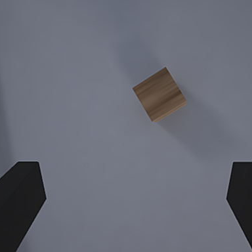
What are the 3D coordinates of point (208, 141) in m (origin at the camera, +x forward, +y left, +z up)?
(0.150, -0.057, -0.011)

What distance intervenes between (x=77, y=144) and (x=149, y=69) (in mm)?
80

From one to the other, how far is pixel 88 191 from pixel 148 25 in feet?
0.44

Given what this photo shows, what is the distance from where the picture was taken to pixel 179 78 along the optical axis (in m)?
0.15

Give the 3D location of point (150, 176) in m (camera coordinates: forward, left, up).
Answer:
(0.160, -0.018, -0.037)

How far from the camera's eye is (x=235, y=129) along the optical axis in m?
0.14

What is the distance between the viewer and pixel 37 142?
7.22 inches

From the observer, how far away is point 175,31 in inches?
6.12

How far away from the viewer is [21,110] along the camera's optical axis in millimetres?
187

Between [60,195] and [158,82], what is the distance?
0.12m

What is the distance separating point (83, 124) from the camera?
0.17 meters

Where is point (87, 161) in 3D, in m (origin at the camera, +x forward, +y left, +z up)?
(0.172, 0.030, -0.028)

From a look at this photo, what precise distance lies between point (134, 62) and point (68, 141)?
80 millimetres

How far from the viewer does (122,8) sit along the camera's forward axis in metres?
0.17

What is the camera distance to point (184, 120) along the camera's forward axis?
0.15 metres

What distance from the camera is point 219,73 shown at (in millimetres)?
148

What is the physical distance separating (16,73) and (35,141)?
59 mm
